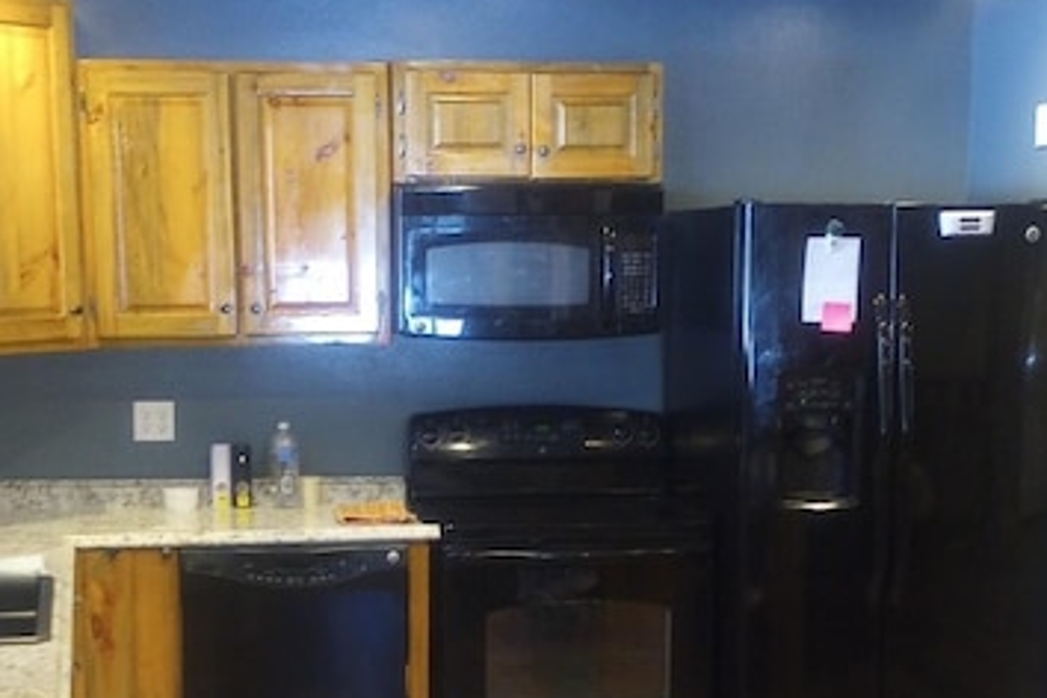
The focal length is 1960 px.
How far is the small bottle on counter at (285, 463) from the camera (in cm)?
540.2
